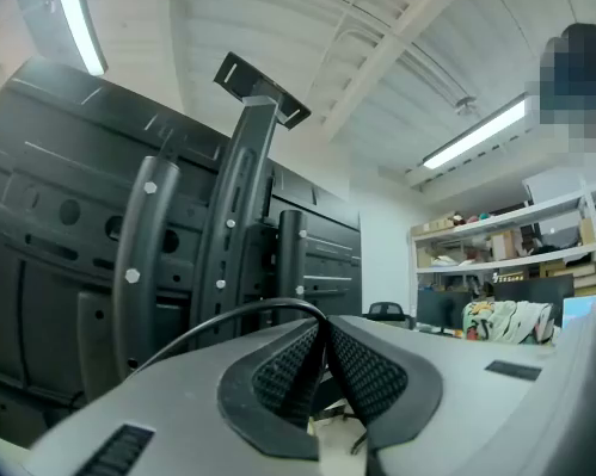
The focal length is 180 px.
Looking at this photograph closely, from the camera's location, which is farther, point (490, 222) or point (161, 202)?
point (490, 222)

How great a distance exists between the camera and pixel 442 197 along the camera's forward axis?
2409mm

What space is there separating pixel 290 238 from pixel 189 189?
0.222m

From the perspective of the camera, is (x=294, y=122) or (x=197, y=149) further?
(x=294, y=122)

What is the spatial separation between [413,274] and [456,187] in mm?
1629

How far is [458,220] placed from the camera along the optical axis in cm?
171.2

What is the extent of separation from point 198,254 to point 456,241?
3185 millimetres

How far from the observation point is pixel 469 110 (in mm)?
790

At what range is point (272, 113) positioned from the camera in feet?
1.138

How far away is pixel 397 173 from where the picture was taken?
2.532 meters

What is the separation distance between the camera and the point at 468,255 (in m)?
1.951

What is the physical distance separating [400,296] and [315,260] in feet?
7.085

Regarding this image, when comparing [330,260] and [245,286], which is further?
[330,260]

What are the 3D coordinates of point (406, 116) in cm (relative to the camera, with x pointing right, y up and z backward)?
(111.2, 128.7, -143.1)

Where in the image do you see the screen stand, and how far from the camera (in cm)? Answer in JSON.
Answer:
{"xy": [239, 221], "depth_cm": 28.9}

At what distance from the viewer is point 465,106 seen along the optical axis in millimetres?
772

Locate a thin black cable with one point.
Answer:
[245, 308]

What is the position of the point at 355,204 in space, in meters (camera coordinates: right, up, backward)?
(0.643, 0.378, -1.936)

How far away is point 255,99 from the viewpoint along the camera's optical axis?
313 mm
